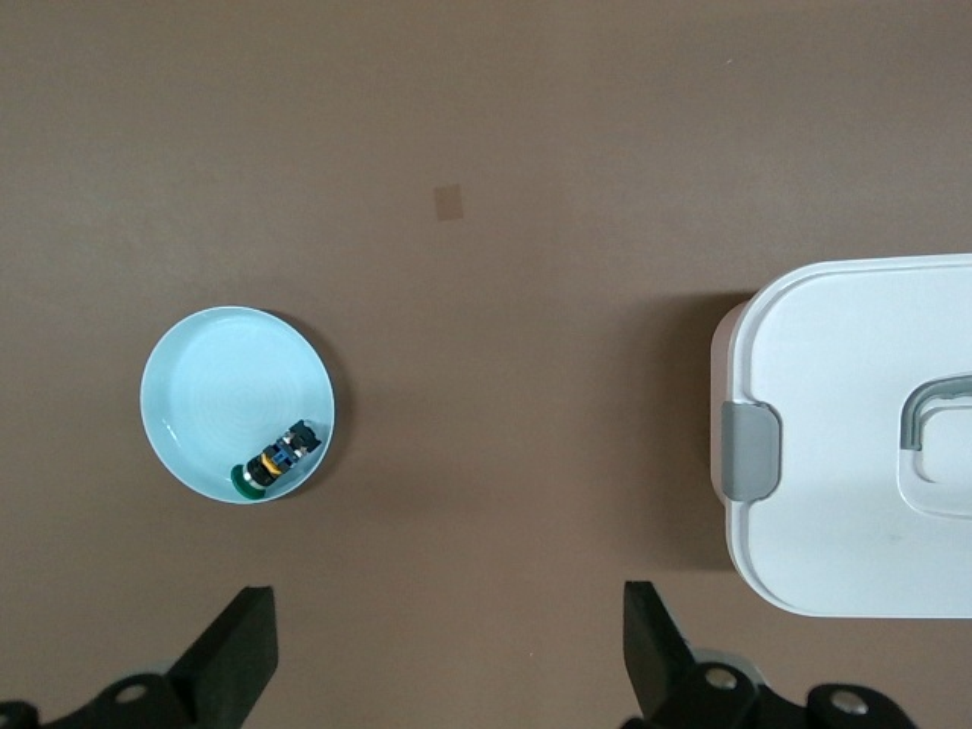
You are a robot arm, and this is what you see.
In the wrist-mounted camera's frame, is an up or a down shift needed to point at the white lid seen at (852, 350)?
Direction: up.
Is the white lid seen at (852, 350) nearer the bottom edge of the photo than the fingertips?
No.
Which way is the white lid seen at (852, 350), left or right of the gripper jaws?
Right, no doubt.
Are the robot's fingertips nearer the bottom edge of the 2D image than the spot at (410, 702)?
No.
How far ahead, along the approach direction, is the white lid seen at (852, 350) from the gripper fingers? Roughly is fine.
Something like 21 cm.
